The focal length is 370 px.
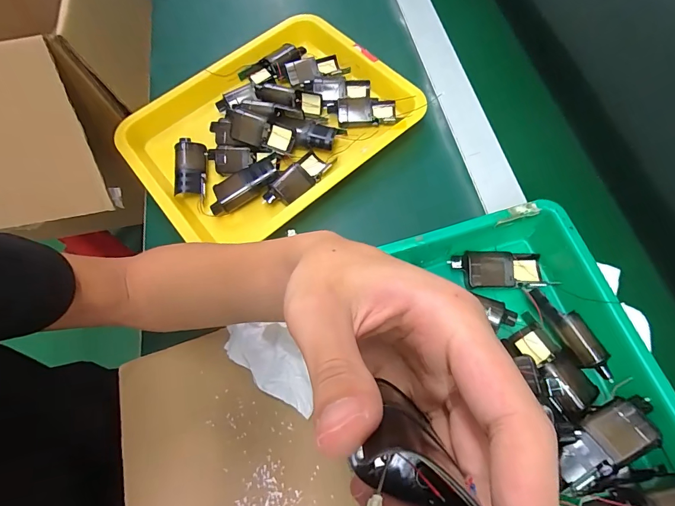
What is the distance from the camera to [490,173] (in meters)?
0.45

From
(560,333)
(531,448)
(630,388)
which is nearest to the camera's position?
(531,448)

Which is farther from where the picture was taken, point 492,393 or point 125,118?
point 125,118

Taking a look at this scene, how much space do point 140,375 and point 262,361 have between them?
0.413 ft

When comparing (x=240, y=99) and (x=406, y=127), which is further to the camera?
(x=240, y=99)

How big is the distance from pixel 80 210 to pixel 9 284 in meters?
0.23

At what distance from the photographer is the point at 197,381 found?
0.37 meters

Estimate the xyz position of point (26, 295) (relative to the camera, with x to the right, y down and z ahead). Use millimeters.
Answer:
(-218, 30, 260)

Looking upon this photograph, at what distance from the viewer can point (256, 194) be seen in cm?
43.3

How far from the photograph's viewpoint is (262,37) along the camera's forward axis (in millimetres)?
518

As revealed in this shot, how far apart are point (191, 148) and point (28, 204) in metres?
0.19

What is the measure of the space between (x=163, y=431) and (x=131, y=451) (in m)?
0.03

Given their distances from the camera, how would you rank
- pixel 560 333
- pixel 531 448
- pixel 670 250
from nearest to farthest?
1. pixel 531 448
2. pixel 560 333
3. pixel 670 250

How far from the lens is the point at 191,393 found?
14.37 inches

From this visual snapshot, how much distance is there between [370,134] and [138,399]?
1.279ft

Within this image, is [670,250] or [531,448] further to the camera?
[670,250]

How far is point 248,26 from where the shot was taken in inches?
25.61

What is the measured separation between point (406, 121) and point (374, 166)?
6.5 centimetres

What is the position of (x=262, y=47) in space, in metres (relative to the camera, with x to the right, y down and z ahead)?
(-0.106, -0.293, 0.514)

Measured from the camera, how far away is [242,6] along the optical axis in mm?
636

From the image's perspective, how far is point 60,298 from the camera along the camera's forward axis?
0.892 feet

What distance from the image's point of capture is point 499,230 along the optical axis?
0.35 m

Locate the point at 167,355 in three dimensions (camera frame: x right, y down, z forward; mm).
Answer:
(-173, 104, 380)
